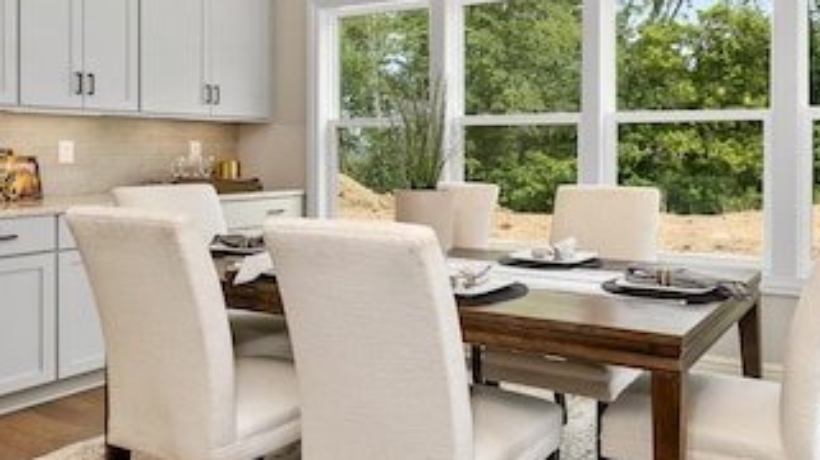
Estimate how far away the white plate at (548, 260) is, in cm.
264.5
